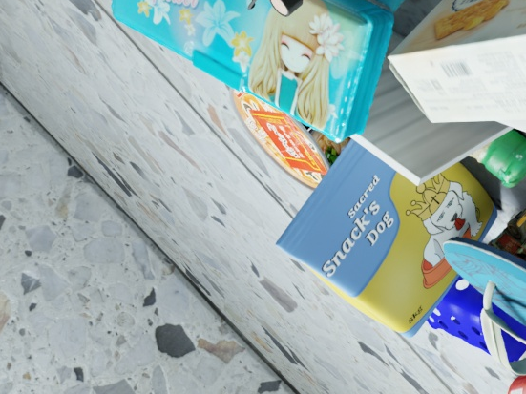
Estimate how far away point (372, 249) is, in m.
0.719
